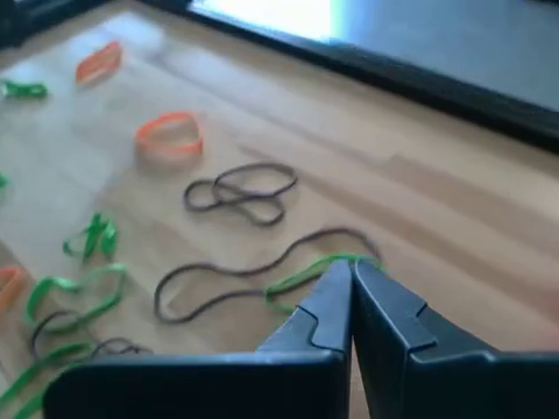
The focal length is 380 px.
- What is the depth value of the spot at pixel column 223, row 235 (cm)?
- Around 28.2 cm.
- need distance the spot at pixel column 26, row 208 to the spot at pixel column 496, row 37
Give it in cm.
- roughly 228.1 cm
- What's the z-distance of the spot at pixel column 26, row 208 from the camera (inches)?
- I'd say 13.0 in.
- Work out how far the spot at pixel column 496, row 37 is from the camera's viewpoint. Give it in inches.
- 75.0 in or so.
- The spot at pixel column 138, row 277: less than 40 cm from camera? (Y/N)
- Y
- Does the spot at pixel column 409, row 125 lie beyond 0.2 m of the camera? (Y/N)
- Y
